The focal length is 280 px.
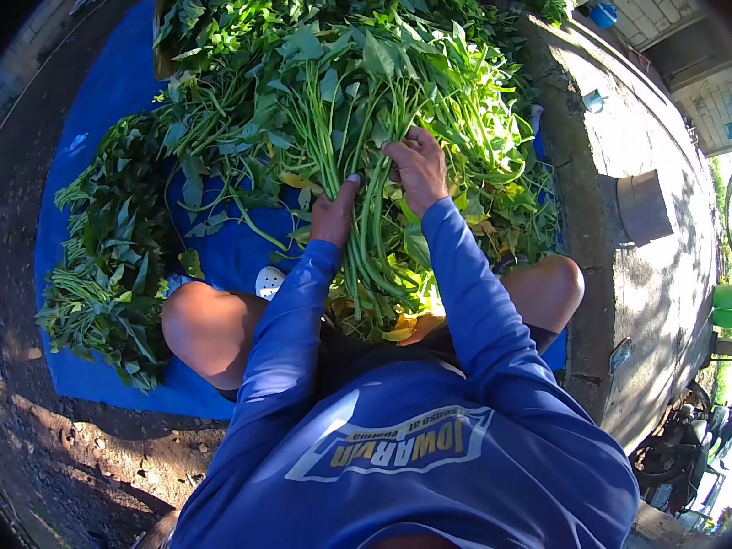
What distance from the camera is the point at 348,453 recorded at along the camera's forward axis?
239 millimetres

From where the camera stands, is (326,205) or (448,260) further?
(326,205)

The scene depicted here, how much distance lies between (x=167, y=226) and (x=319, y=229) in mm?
588

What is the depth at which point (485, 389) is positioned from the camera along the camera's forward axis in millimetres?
302

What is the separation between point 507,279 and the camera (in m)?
0.539

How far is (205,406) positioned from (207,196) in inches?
25.67

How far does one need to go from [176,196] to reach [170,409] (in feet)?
2.270

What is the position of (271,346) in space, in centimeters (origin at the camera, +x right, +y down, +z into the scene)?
(-12.9, 9.7, 36.2)

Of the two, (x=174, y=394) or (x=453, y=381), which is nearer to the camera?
(x=453, y=381)

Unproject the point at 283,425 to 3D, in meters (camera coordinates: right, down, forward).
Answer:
(-0.100, 0.182, 0.294)

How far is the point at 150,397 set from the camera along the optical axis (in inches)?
25.96

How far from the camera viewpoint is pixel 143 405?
671 millimetres

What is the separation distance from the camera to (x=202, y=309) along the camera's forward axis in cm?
33.9

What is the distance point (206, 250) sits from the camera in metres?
0.739

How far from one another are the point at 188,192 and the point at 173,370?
1.770 ft

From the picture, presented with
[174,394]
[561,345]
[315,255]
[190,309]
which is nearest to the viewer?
[190,309]

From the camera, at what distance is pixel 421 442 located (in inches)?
9.28

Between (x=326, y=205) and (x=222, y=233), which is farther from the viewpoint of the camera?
(x=222, y=233)

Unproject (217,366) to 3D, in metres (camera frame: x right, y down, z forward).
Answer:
(-0.212, 0.128, 0.345)

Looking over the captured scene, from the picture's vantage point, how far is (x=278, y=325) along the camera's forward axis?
1.228ft

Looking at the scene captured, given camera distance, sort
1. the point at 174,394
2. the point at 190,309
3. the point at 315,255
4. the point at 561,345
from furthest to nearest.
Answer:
the point at 561,345 > the point at 174,394 > the point at 315,255 > the point at 190,309

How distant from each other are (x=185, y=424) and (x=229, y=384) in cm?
62.1

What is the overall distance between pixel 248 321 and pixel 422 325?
1.457ft
